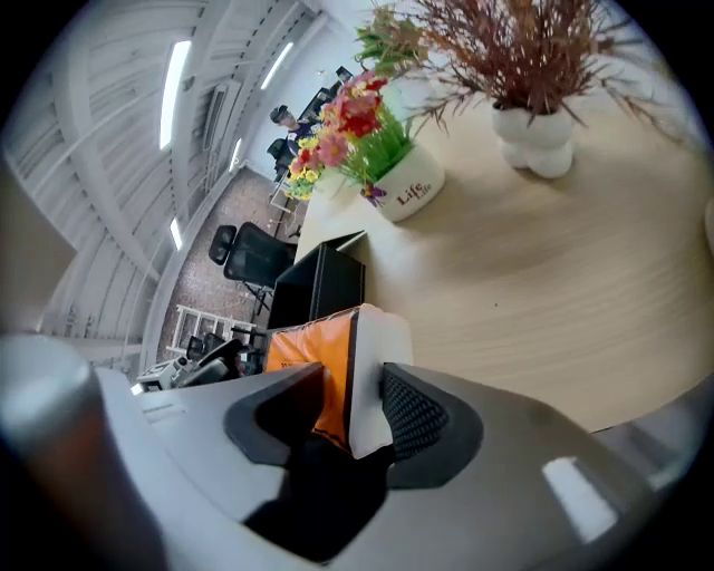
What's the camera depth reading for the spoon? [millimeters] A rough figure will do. I'd need a view that shows the spoon, and this one doesn't.
Point to the pack, then give the depth in millimeters. (334, 358), 109 millimetres
Where in the image can you see any container? (317, 283)
